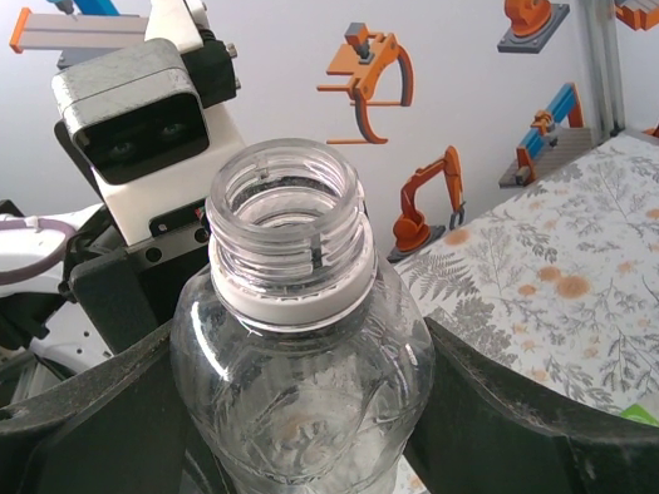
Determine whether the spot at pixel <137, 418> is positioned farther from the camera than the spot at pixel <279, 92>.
Nope
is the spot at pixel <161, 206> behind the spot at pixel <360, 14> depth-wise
Nope
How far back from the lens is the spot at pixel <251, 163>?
97 mm
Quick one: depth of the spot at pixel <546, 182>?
837 mm
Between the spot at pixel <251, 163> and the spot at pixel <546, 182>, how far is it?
835 mm
